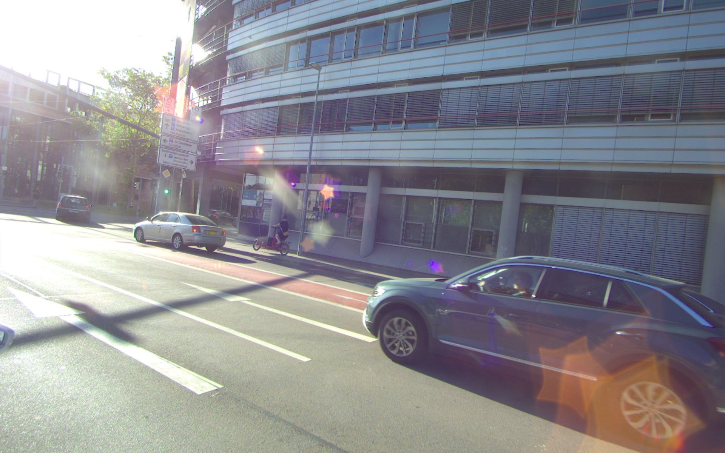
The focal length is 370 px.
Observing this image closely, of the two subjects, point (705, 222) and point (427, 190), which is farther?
point (427, 190)

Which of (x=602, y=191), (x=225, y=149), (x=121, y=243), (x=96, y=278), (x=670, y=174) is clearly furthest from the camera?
(x=225, y=149)

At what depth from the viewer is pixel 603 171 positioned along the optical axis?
1225 centimetres

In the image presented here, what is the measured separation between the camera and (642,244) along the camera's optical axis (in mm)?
12370

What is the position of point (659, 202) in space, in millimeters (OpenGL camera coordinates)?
(9630, 1057, -12168)

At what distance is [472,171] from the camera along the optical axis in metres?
14.9

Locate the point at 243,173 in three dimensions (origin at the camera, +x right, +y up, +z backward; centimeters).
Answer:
(-854, 430, -2646)

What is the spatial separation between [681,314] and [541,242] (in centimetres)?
1116

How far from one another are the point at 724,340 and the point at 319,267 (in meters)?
12.5

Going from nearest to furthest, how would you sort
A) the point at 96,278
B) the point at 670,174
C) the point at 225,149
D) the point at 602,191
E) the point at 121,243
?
the point at 96,278
the point at 670,174
the point at 602,191
the point at 121,243
the point at 225,149

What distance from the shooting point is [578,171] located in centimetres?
1284

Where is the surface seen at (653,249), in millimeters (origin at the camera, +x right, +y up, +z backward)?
(9505, -409, -12232)

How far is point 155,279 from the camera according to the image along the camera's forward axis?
8.17m

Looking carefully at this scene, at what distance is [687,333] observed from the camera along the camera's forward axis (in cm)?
338

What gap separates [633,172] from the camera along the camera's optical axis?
38.4ft

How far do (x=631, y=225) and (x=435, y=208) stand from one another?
23.1ft

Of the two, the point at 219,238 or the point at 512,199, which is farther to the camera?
the point at 219,238

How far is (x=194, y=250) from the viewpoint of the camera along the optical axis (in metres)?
16.2

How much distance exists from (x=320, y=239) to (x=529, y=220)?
9680 mm

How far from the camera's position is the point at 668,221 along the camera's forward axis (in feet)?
39.7

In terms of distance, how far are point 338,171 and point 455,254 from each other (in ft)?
23.8

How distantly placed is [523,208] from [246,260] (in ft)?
35.9

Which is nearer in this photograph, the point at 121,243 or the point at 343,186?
the point at 121,243
